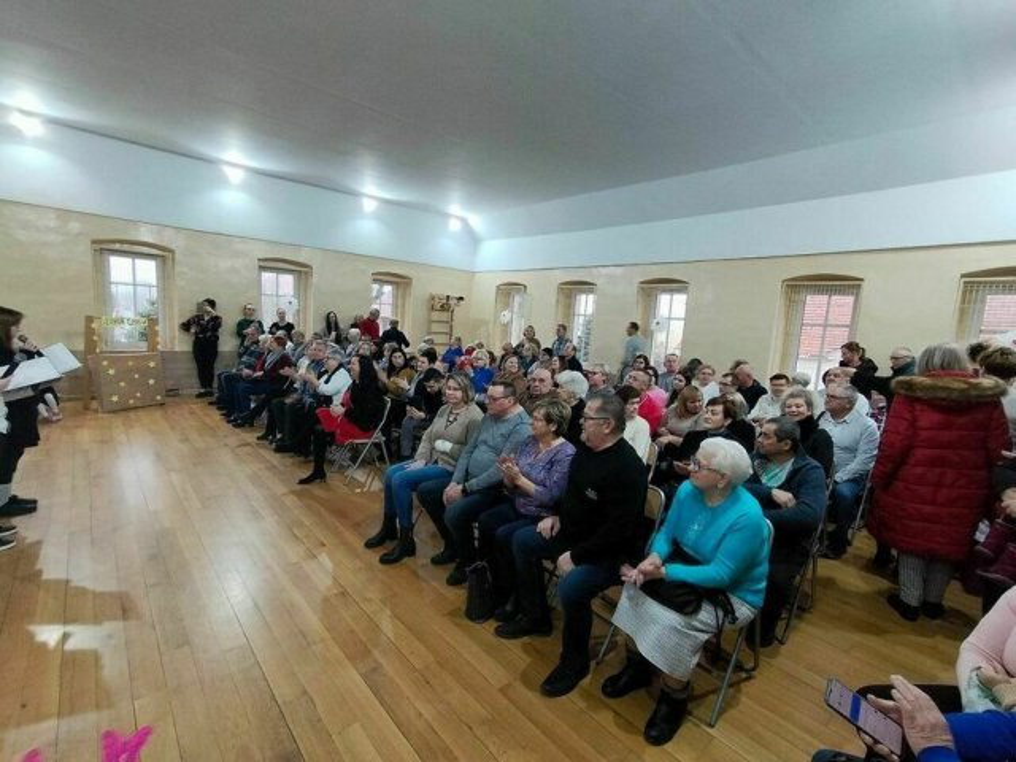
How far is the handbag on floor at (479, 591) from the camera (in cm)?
252.5
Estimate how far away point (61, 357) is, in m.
3.779
